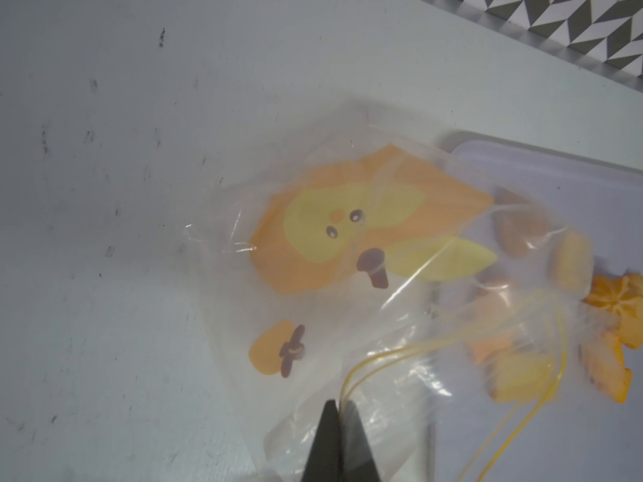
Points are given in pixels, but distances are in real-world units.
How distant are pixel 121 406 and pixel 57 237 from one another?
102mm

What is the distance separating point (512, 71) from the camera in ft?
0.874

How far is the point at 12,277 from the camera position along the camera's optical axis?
15.5 centimetres

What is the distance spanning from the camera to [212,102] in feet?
0.644

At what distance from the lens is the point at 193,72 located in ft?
0.646

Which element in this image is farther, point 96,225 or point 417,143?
point 417,143

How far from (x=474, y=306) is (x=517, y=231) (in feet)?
0.253

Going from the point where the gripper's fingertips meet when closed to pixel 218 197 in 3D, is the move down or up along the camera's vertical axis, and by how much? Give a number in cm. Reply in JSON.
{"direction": "up", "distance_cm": 8.2}

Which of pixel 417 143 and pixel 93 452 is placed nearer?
pixel 93 452

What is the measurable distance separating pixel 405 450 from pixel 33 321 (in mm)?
249

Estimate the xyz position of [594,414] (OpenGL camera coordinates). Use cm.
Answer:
(23.2, -13.8, -22.3)

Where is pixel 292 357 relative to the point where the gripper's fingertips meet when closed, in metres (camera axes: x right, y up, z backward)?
(-0.019, -0.019, -0.085)

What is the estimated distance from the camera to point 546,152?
0.260 m

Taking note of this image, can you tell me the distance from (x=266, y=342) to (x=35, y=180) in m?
0.169

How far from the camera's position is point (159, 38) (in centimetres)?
19.6

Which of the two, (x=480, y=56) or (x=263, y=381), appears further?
(x=480, y=56)

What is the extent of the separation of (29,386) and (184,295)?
3.61 inches

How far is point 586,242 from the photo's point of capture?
9.70 inches

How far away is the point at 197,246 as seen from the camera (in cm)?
17.7

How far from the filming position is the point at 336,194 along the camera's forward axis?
198 mm

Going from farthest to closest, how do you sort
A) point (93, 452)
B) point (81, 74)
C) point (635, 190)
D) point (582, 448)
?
point (635, 190)
point (582, 448)
point (81, 74)
point (93, 452)

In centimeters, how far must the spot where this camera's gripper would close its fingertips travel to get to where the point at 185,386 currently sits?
11.5

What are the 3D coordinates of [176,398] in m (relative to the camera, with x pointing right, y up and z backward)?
(-0.089, -0.091, -0.162)

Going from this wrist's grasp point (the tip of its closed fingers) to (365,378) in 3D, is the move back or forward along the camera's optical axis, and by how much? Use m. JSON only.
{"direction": "forward", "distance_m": 0.087}

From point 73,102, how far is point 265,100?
0.401 ft

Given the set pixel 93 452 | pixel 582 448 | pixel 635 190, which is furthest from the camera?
pixel 635 190

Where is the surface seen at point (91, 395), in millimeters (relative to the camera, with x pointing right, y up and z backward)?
(-135, -85, -153)
